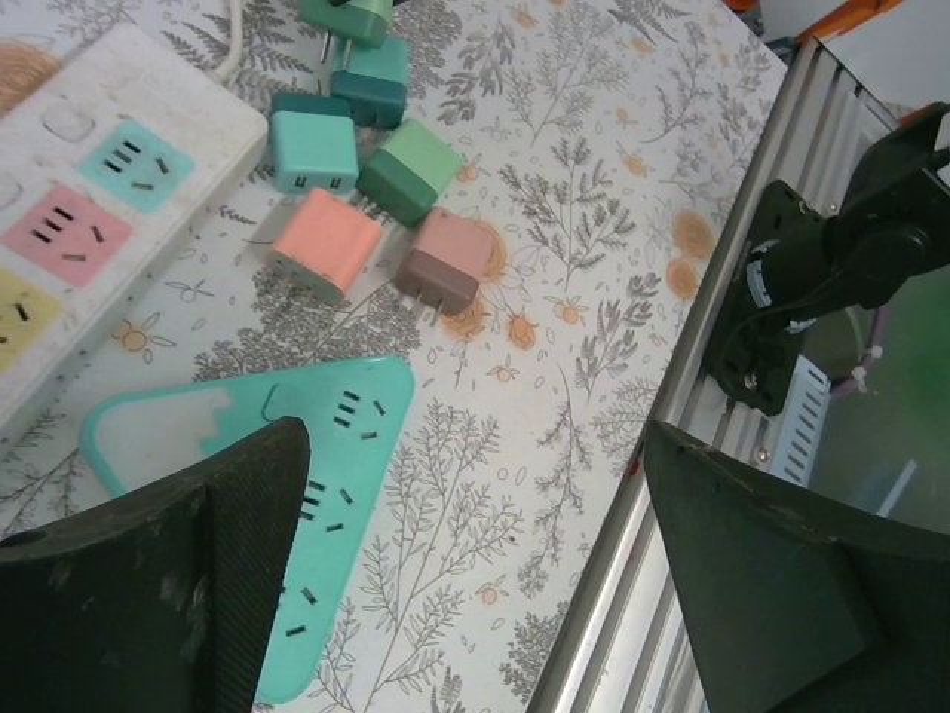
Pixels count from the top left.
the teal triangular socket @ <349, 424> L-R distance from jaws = 55mm left.
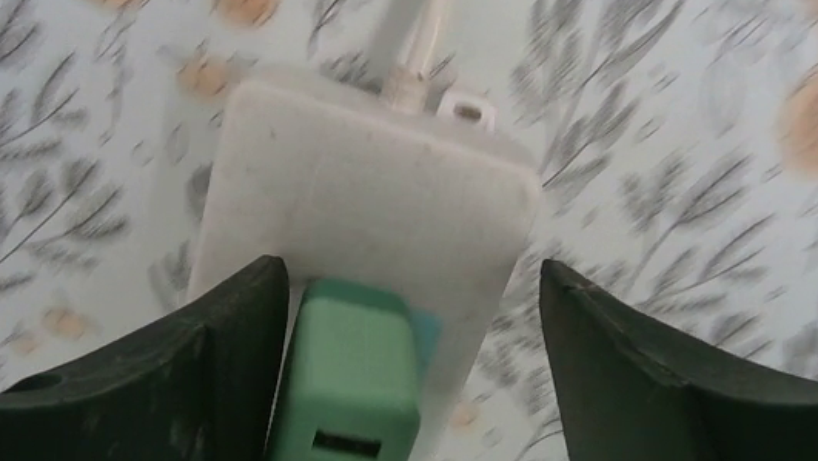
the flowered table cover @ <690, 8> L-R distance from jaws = 71mm right.
